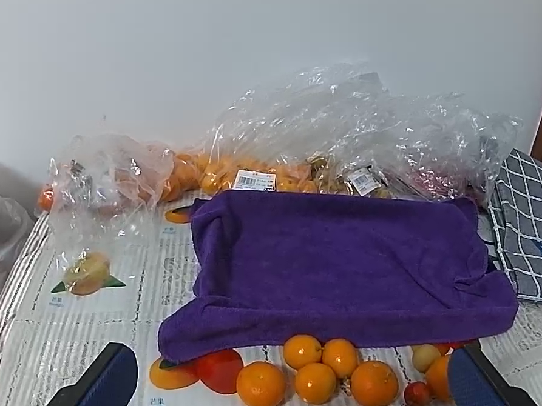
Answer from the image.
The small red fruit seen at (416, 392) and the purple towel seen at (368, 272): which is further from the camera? The purple towel lies farther out.
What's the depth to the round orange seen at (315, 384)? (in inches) I'd estimate 11.1 in.
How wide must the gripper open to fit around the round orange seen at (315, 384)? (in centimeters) Approximately 3.4 cm.
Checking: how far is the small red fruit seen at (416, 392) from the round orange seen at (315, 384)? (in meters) About 0.089 m apart.
